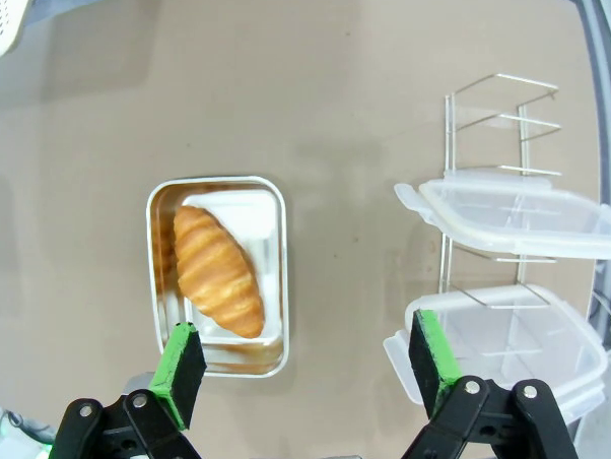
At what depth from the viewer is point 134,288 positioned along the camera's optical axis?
381 mm

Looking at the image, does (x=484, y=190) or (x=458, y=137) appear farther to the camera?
(x=458, y=137)

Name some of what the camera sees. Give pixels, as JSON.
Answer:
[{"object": "wire rack", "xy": [496, 121]}]

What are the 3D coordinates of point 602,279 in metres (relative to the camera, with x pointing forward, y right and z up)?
(1.189, 1.256, -0.199)

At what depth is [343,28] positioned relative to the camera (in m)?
0.339

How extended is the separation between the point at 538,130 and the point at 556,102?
48 millimetres

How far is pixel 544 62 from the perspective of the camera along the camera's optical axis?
1.077 feet

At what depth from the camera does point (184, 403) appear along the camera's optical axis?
0.338ft

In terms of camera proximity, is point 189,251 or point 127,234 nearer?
point 189,251

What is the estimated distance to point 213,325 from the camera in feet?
1.229

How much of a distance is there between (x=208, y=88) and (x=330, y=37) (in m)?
0.135

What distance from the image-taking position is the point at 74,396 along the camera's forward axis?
40.6 centimetres

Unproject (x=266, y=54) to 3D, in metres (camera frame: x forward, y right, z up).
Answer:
(0.345, -0.039, 0.178)

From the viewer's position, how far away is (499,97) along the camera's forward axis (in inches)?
13.28

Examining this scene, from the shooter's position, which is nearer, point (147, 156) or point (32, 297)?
point (147, 156)

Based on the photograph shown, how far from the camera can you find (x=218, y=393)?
0.390m

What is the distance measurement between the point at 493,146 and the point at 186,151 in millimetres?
317

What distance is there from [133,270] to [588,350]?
0.470m
